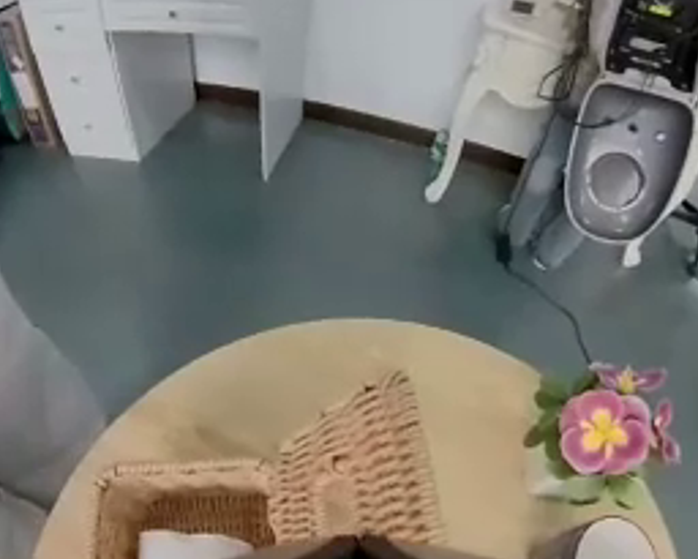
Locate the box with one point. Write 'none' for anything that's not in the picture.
[115, 486]
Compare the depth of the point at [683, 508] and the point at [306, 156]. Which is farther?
the point at [306, 156]
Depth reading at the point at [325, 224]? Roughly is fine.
5 feet
